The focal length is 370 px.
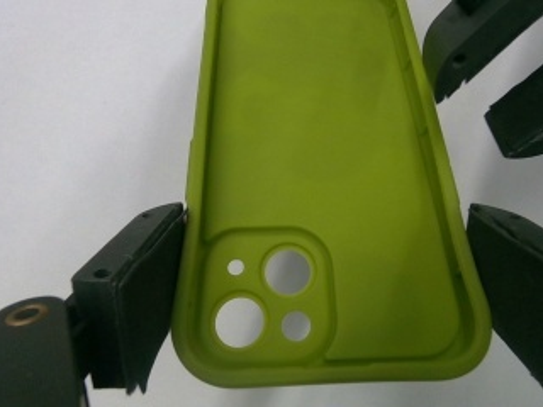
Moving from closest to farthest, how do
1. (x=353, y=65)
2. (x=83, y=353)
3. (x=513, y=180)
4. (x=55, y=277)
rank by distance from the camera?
(x=83, y=353), (x=353, y=65), (x=513, y=180), (x=55, y=277)

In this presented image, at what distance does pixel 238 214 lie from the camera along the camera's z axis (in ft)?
0.307

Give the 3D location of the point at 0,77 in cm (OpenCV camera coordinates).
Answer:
(-16.6, -7.8, 22.9)

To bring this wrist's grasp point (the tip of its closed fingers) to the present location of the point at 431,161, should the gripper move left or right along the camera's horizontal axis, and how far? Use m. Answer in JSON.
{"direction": "right", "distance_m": 0.028}

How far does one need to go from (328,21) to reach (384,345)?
0.368 ft

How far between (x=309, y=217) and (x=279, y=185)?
12 millimetres

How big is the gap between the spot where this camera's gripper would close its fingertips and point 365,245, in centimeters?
2.4

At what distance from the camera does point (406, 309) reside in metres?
0.083

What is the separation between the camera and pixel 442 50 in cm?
9.1

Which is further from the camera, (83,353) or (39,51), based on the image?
(39,51)

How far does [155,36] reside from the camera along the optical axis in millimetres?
219

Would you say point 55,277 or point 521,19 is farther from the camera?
point 55,277

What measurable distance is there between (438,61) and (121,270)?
8.8 cm

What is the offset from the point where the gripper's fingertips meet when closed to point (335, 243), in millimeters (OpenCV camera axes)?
(1, 3, -22)

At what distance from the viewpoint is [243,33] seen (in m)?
0.129

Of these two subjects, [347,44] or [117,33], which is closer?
[347,44]

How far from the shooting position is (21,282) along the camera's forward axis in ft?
0.622

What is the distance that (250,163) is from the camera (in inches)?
3.92

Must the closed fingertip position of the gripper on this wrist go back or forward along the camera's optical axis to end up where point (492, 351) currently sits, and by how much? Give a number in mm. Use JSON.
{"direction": "forward", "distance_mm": 37}

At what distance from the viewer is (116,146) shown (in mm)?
202

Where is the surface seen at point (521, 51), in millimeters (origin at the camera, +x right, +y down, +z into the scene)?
(128, -77, 181)

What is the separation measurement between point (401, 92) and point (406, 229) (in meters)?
0.047

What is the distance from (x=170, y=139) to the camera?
0.198 meters

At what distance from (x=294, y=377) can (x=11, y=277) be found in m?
0.180

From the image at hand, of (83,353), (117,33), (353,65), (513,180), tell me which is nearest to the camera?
(83,353)

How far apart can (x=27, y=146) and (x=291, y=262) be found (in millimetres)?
164

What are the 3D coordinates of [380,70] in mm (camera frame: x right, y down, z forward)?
(36, -44, 119)
